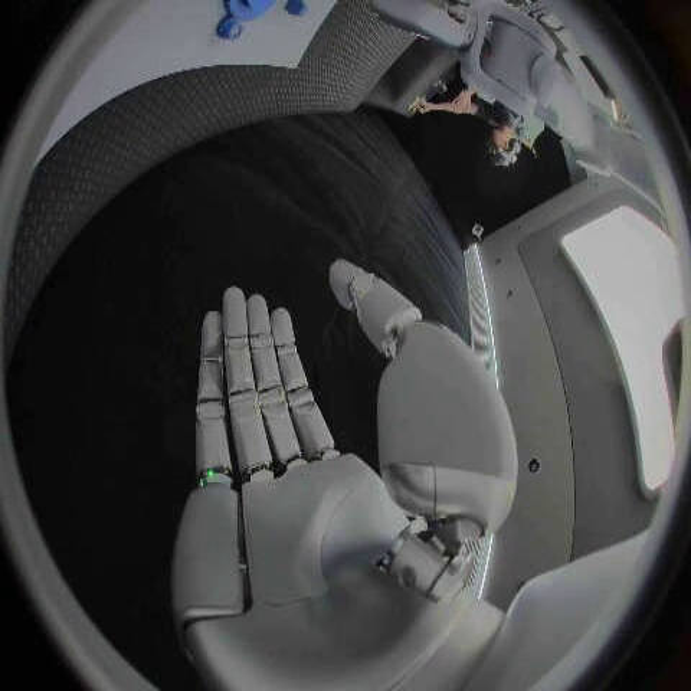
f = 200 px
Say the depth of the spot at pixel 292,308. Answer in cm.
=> ~62.9 centimetres
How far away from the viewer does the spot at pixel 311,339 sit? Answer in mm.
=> ~664 millimetres
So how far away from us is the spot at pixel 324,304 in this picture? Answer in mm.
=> ~665 millimetres
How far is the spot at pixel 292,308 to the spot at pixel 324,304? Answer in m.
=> ~0.110 metres
